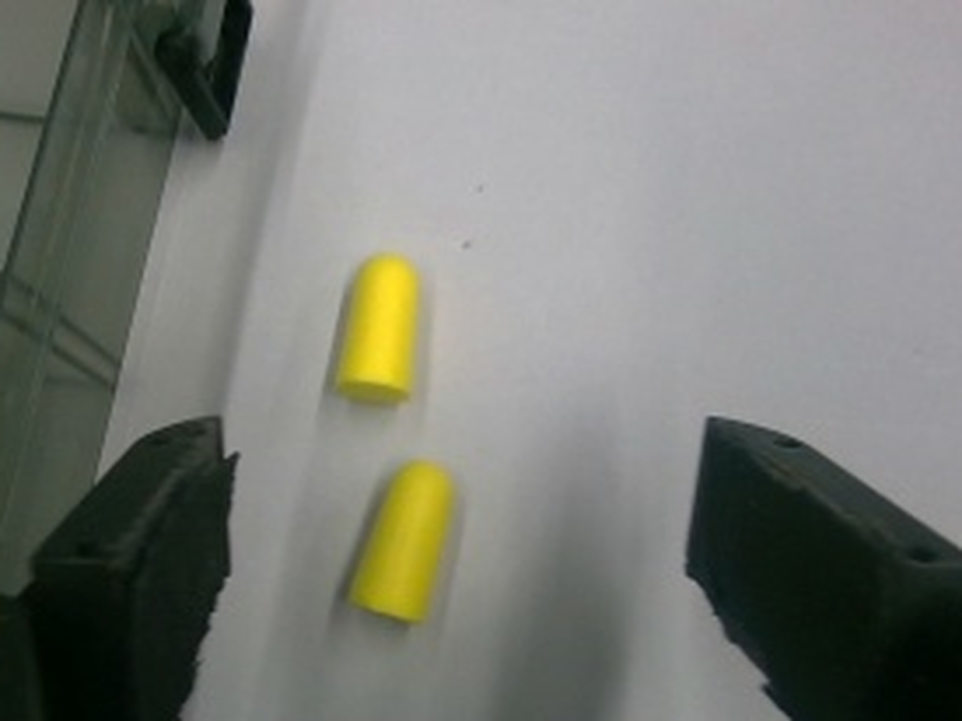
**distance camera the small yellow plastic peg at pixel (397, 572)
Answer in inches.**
4.5

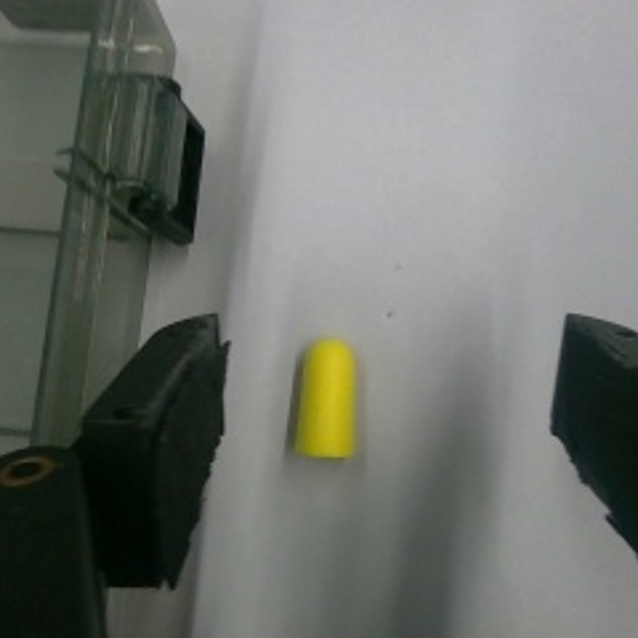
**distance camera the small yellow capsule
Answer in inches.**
4.6

